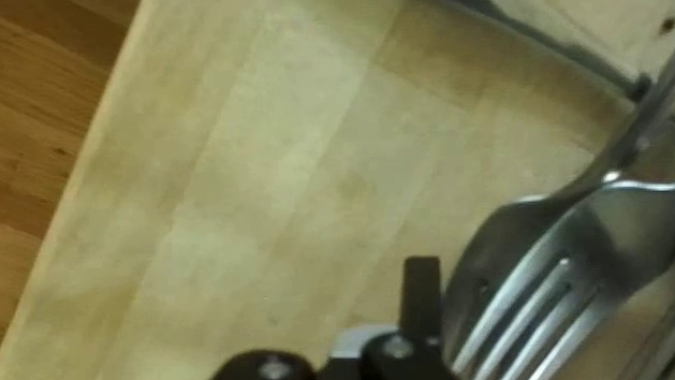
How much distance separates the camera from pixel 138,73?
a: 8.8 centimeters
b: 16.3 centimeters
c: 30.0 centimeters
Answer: b
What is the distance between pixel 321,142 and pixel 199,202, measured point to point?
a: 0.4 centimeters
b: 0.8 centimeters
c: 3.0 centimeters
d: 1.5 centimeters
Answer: c
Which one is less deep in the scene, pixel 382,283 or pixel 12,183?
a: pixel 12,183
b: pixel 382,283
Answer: b
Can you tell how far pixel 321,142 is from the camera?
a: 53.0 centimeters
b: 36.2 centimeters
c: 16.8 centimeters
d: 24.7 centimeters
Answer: c
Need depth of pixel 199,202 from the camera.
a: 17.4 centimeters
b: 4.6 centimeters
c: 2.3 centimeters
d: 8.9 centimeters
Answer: a
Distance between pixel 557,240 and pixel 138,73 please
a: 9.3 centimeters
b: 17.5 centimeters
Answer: a
